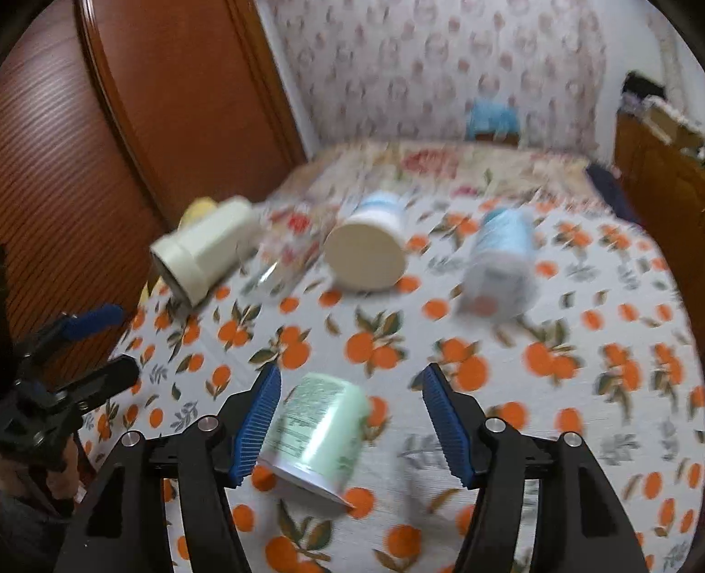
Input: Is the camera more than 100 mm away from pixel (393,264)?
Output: yes
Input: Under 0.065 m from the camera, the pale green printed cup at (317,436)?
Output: no
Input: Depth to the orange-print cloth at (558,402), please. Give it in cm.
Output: Maybe 14.0 cm.
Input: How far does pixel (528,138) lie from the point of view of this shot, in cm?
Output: Approximately 148.5 cm.
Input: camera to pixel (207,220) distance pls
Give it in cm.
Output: Maybe 29.6 cm.
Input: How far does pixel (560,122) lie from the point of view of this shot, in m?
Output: Roughly 1.274 m.
